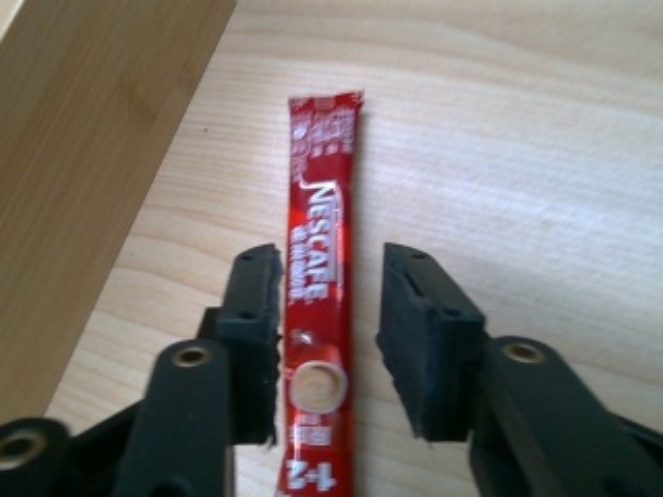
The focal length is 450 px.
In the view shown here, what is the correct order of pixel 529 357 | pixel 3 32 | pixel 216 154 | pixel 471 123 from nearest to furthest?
1. pixel 529 357
2. pixel 3 32
3. pixel 471 123
4. pixel 216 154

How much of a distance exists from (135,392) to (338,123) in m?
0.118

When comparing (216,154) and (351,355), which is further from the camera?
(216,154)

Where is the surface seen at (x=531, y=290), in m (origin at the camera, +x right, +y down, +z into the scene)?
(0.057, 0.012, 0.134)

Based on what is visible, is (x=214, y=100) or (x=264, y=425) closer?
(x=264, y=425)

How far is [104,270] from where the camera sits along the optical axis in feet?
0.549

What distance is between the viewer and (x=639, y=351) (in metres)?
0.124

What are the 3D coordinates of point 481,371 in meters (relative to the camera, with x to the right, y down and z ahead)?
(0.024, 0.020, 0.074)

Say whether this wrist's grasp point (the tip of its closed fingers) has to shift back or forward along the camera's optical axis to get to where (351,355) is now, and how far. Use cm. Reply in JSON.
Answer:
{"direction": "forward", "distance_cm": 1.9}

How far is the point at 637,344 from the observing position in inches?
4.90

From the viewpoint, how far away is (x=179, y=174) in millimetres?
177

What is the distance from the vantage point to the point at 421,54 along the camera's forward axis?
16.8 cm

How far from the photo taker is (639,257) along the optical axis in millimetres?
131

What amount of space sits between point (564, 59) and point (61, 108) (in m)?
0.164

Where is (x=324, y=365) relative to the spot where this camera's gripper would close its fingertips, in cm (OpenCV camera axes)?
(-0.1, 2.4, 1.4)

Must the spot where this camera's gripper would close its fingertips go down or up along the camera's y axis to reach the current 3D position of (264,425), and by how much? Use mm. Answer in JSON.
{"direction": "down", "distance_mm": 22}

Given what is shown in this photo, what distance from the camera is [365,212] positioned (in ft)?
0.503

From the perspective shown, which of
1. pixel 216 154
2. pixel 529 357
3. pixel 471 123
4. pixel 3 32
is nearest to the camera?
pixel 529 357

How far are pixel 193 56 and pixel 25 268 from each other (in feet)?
0.350

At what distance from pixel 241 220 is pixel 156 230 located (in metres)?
0.036

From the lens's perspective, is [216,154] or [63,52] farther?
[216,154]

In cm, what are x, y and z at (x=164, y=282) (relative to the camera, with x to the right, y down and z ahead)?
(-6.2, 1.3, 16.3)

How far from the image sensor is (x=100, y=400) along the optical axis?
0.154 meters

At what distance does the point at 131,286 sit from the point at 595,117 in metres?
0.168

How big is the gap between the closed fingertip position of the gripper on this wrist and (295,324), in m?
0.026

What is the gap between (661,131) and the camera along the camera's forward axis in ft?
0.460
